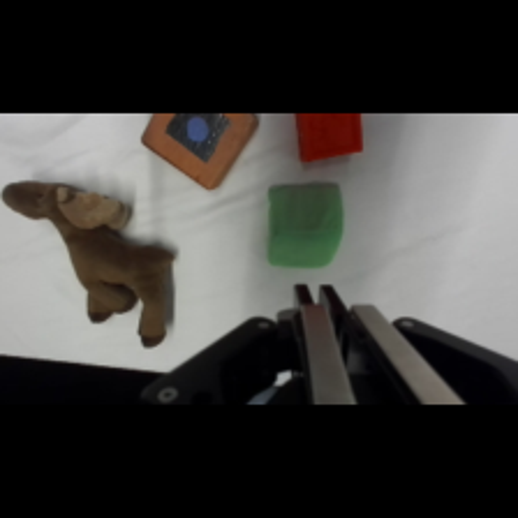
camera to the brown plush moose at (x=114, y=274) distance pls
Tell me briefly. Approximately 12.6 inches.
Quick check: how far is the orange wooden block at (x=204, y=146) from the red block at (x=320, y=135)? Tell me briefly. Roughly 4.6 inches.
